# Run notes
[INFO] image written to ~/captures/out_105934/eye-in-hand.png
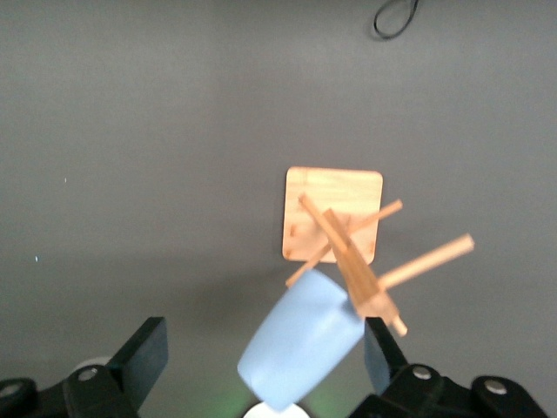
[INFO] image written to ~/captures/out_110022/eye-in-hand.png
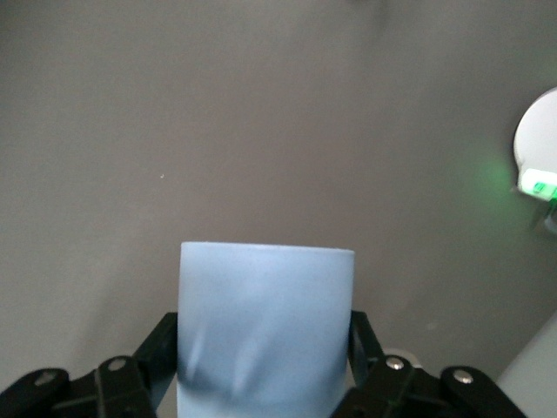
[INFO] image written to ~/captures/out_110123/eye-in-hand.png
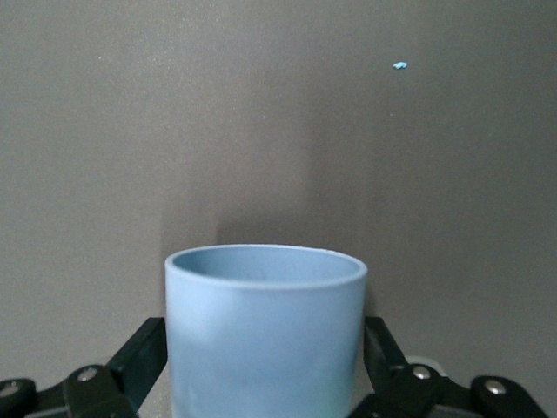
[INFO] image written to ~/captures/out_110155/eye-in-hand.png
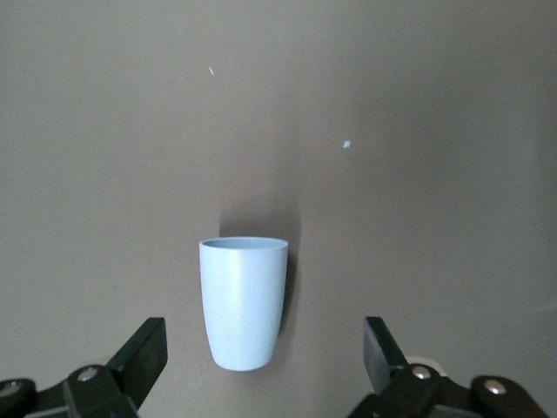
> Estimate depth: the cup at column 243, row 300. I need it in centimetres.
26.8 centimetres
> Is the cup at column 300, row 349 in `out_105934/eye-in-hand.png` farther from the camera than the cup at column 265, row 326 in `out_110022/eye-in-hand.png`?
Yes
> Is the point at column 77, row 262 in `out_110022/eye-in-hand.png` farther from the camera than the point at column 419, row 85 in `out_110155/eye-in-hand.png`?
Yes
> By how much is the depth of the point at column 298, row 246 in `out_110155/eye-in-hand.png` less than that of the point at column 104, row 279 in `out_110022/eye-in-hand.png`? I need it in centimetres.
22.9 centimetres
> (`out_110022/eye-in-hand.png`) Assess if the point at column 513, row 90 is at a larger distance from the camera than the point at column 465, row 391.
Yes
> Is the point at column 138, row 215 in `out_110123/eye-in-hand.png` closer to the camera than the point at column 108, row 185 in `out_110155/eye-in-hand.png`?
Yes
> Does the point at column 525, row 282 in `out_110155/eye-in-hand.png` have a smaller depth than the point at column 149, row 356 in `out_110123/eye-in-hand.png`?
No
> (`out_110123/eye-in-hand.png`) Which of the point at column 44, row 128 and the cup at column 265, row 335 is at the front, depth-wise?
The cup at column 265, row 335
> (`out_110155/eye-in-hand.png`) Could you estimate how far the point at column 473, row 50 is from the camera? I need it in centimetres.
35.6 centimetres
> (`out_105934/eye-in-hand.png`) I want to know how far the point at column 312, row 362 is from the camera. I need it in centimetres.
27.1 centimetres
